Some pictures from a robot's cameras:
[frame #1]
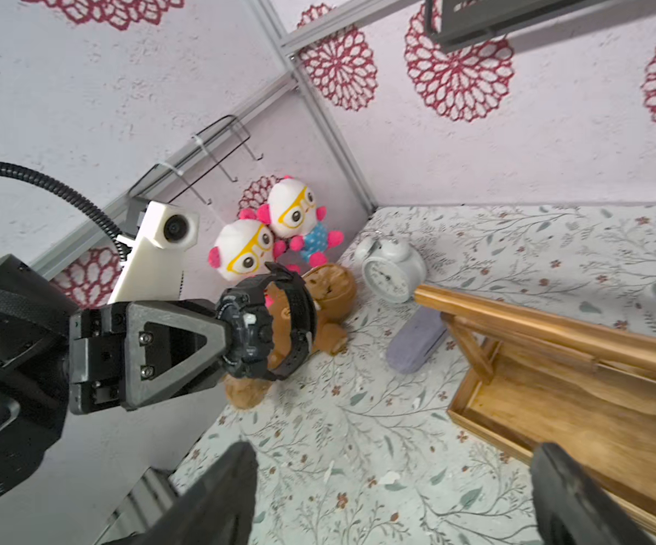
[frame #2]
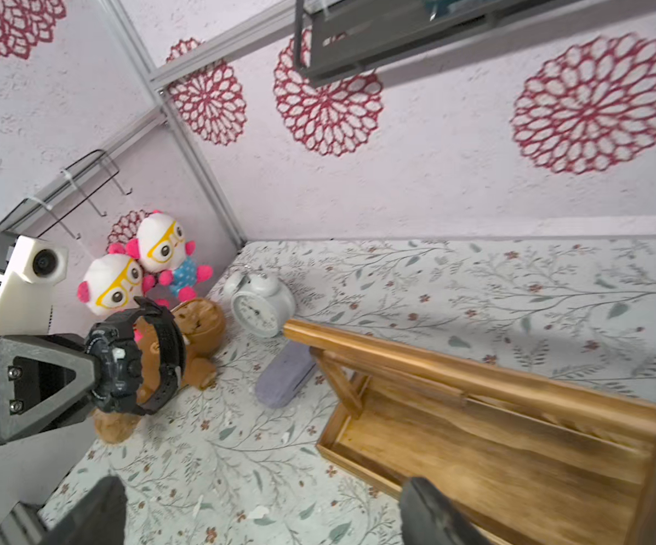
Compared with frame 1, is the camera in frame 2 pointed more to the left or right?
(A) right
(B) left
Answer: (A) right
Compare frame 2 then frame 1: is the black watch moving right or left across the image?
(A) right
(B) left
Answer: (A) right
